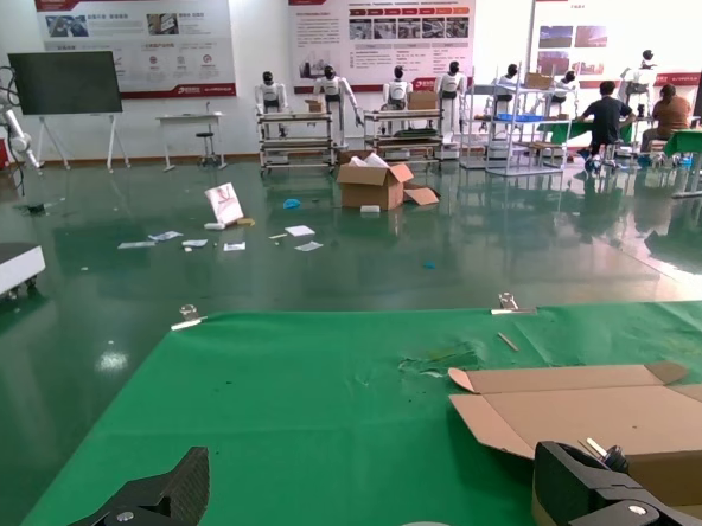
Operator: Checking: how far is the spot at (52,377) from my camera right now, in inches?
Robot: 71.1 inches
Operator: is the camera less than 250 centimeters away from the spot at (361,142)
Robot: no
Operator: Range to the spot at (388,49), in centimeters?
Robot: 567.3 centimeters
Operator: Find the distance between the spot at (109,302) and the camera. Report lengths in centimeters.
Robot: 249.4 centimeters
